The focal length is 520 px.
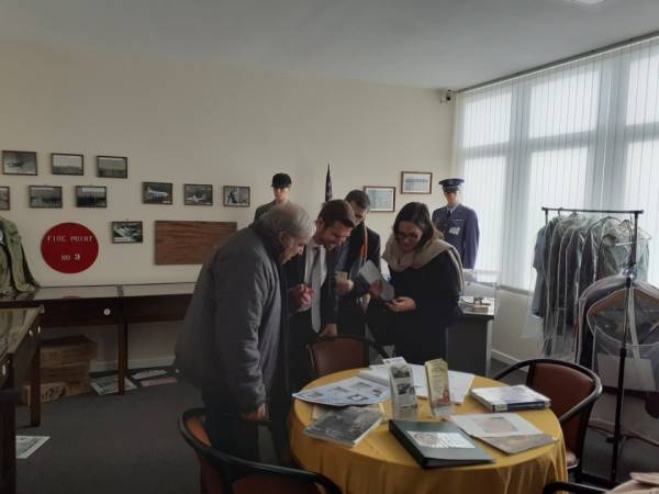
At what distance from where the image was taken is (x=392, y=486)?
61.7 inches

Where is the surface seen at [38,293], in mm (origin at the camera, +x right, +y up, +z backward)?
(-2238, -360, -4023)

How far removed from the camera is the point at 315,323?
110 inches

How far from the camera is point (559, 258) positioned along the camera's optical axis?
3.83 meters

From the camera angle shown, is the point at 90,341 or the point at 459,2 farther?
the point at 90,341

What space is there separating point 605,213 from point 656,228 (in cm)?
33

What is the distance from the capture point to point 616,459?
9.50 feet

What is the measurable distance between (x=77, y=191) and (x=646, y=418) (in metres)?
4.41

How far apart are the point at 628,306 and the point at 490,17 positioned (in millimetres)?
1948

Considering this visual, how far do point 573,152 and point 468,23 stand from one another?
1.52 m

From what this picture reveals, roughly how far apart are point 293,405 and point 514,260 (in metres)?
3.50

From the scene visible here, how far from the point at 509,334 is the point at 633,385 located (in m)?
1.94

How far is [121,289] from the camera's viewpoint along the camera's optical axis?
14.1 feet

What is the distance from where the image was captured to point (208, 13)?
11.0 feet

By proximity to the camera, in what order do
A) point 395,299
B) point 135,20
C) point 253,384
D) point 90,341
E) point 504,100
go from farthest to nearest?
point 504,100 > point 90,341 > point 135,20 > point 395,299 > point 253,384

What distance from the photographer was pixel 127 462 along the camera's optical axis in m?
2.98

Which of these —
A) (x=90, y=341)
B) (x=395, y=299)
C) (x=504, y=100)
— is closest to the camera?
(x=395, y=299)

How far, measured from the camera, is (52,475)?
2812 millimetres

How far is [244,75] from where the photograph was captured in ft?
15.7

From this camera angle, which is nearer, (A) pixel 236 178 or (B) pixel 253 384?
(B) pixel 253 384

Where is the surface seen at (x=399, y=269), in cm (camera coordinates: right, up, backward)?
(39, -13, -294)

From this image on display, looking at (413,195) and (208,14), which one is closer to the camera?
(208,14)

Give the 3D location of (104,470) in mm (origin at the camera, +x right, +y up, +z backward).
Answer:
(-1244, -1238, -2893)
